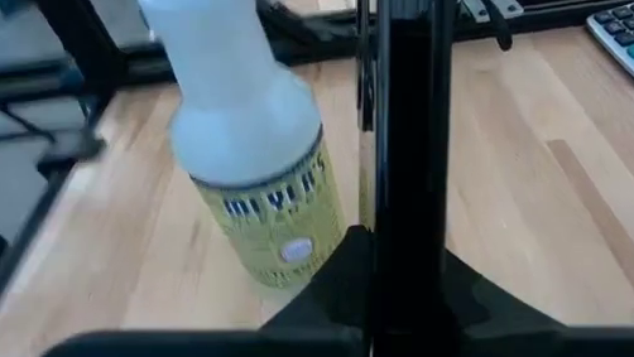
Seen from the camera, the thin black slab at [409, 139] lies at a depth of 2.5 inches.
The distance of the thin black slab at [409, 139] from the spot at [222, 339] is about 1.6 inches.
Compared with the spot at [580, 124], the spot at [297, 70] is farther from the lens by 4.8 inches.
